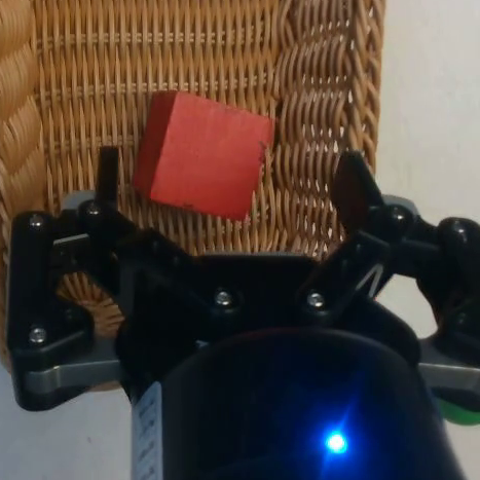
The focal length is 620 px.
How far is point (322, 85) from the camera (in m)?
0.316
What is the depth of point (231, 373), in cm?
11.5
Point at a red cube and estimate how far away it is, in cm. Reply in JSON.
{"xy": [202, 147], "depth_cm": 28.6}
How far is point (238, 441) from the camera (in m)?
0.104
